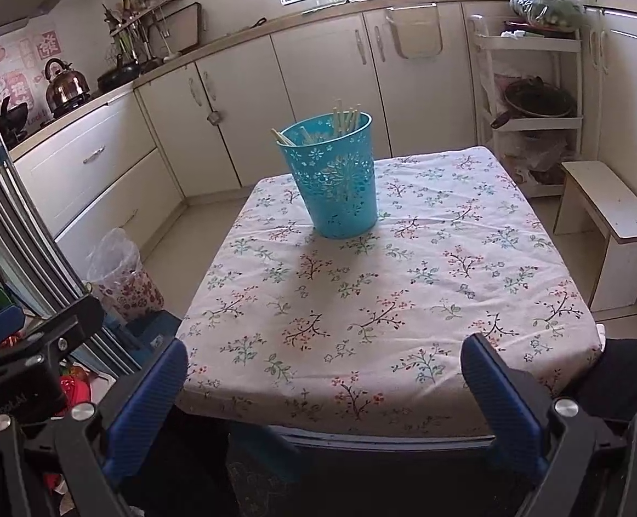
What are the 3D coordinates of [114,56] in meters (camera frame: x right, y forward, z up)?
(-1.312, 1.559, 1.269)

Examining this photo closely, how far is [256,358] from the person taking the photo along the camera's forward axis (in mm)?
360

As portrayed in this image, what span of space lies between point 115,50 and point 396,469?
245.0 cm

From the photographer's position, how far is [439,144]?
1.274m

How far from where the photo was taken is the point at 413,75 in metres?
1.112

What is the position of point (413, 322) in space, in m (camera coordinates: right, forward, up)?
(0.101, 0.347, -0.069)

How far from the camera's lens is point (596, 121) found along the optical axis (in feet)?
2.450

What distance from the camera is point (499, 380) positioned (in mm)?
85

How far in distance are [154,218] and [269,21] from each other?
1222mm

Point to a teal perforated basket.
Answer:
[334, 174]

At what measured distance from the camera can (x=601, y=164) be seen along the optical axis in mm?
734

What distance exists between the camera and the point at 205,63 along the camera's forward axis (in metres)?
1.213

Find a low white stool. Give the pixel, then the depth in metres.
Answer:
(609, 229), 0.565 metres

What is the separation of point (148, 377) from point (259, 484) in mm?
719

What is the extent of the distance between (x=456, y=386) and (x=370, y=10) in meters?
1.240

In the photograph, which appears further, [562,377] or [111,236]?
[111,236]

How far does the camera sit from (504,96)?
0.970 metres

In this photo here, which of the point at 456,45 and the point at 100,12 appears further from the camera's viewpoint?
the point at 100,12

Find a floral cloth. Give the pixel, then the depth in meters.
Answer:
(380,294), 0.395 meters

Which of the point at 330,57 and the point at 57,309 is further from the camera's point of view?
the point at 330,57
